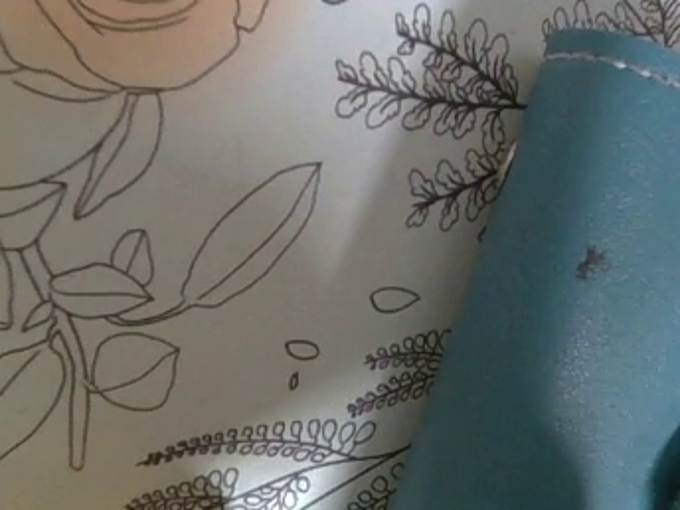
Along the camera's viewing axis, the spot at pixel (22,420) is 7.9 cm out.
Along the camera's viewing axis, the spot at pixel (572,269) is 8.2 cm out.
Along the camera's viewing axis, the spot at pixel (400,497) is 9.6 cm out.
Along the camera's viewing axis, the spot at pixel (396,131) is 9.0 cm out.
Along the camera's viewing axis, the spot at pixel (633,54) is 8.4 cm out.
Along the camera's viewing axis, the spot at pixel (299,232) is 8.8 cm out.
